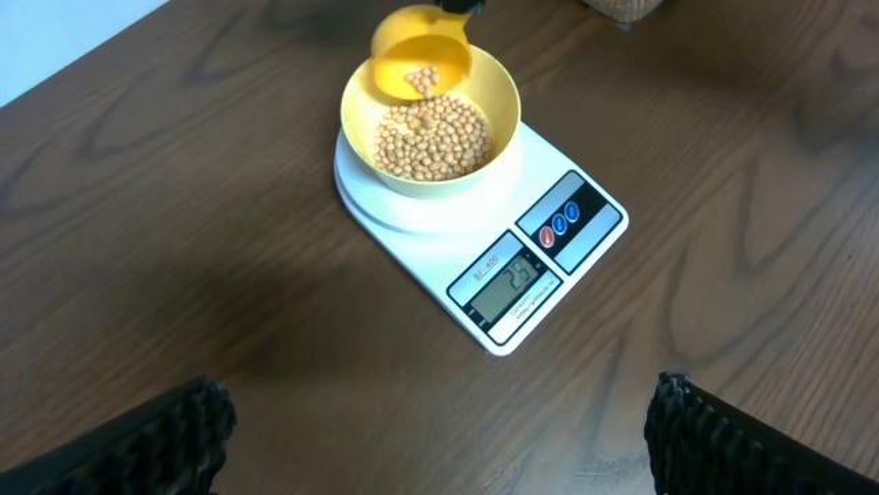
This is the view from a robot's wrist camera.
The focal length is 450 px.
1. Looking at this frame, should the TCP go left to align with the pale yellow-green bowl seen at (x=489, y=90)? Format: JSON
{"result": false}
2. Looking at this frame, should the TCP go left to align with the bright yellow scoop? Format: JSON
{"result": true}
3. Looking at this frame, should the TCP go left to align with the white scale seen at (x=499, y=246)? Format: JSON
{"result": false}
